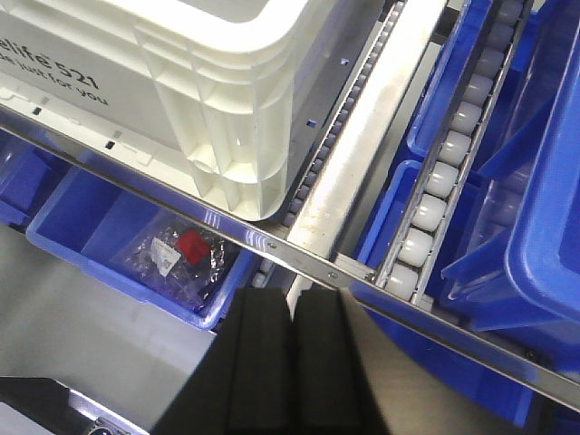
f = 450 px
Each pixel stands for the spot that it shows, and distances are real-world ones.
Q: Give me the direct distance from pixel (x=32, y=306) to pixel (x=215, y=377).
A: ~1081 millimetres.
Q: For this image, determine the depth of pixel (x=215, y=377).
A: ~79 millimetres.
Q: How far does the camera sit from pixel (x=559, y=381)?
A: ~329 millimetres.
Q: What is the direct line distance between pixel (x=500, y=290) and pixel (x=83, y=324)?
A: ~950 millimetres.
Q: What's the depth to pixel (x=86, y=338)?
A: ~967 millimetres.
